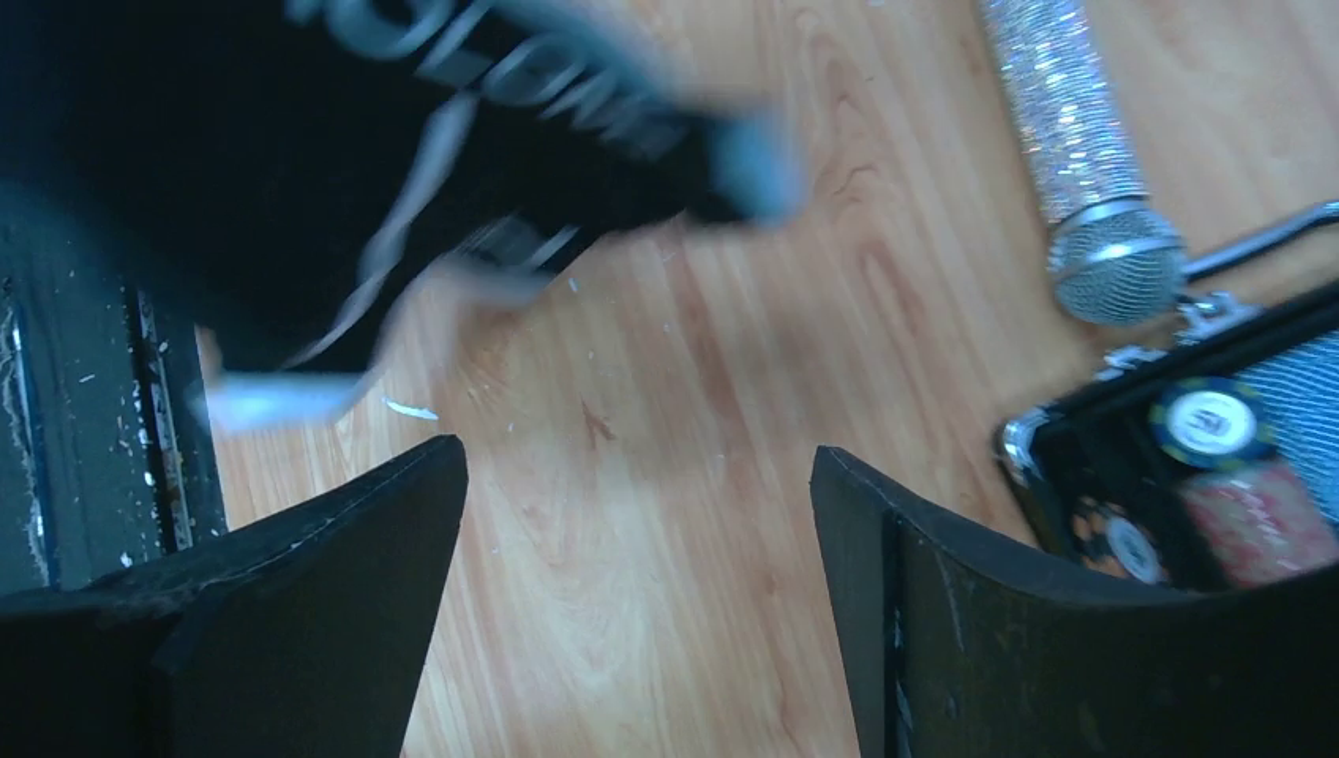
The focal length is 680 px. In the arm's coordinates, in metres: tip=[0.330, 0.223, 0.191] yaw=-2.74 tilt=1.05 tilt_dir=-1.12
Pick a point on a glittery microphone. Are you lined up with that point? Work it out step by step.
Glittery microphone: pixel (1118, 248)
Spot straight below the gripper: (686, 477)
Gap right in the image ≈ 0.182 m
Gap up in the image ≈ 0.090 m
Image right, in the arm's axes = (cos(yaw), sin(yaw)) = (cos(-2.74), sin(-2.74)) = (-0.920, -0.391)
Image up, in the arm's axes = (-sin(yaw), cos(yaw)) = (0.391, -0.920)
Move = gap right × image right + gap up × image up = 0.182 × (-0.920, -0.391) + 0.090 × (0.391, -0.920) = (-0.132, -0.154) m
Goal = tip + move = (0.330, 0.223) + (-0.132, -0.154) = (0.198, 0.069) m
Length of the move = √((-0.132)² + (-0.154)²) = 0.203 m
Lined up (within 0.02 m)? 0.203 ≥ 0.02, so no
